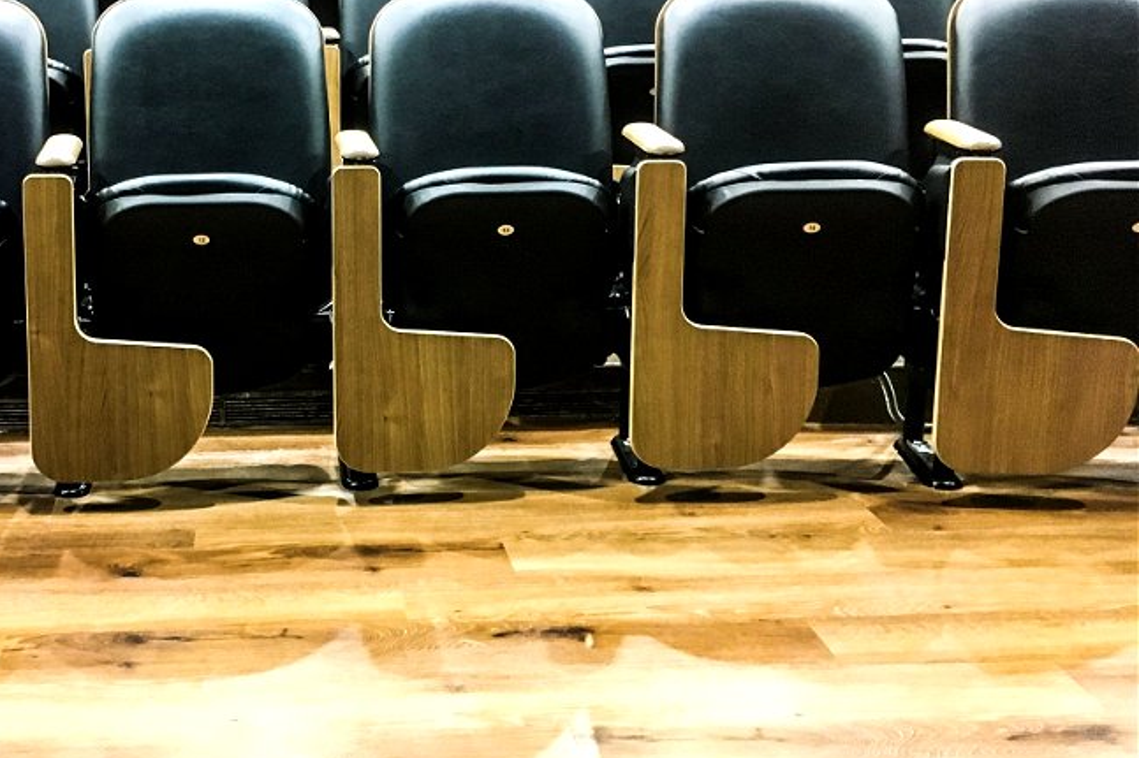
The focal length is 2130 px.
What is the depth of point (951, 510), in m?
3.875
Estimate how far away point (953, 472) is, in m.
3.976
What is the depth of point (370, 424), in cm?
391.0
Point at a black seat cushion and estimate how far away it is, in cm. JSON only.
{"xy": [810, 257], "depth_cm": 388.9}
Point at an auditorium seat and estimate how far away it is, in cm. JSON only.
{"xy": [770, 218], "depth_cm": 387.0}
